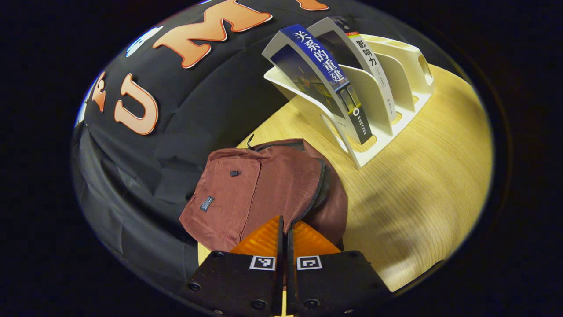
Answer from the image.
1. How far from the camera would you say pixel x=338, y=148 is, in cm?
Around 24.7 centimetres.
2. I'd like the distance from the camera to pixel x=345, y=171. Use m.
Around 0.219 metres.
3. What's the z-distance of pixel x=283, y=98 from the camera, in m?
Around 0.509 metres.
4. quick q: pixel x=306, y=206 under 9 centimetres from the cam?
No.
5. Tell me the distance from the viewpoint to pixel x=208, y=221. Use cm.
Around 27.8 centimetres.
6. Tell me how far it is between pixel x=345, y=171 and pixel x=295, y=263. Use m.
Around 0.192 metres.
